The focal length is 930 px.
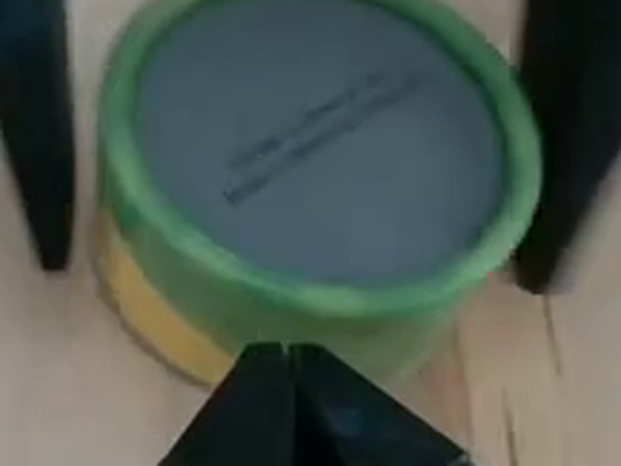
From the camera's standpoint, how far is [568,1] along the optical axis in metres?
0.14

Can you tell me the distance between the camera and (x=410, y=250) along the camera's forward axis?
0.12 metres

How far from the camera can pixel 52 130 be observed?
0.398 ft

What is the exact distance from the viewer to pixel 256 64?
5.35 inches

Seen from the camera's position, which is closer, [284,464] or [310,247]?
[284,464]

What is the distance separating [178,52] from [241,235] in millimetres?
31

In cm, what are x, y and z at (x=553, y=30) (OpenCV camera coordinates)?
(3.6, -3.0, 14.2)

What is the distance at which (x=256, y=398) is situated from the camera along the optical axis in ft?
0.29

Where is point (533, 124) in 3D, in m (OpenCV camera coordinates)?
(0.032, -0.016, 0.138)

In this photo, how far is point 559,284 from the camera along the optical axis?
0.16 m

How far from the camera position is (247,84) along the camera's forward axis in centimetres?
13.4

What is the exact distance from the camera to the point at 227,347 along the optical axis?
0.12 meters

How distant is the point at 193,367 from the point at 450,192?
44 millimetres

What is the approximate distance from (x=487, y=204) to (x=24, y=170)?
0.06 m

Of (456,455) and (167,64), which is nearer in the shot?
(456,455)

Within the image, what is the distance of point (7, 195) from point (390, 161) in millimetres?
64

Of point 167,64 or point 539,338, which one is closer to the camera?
point 167,64
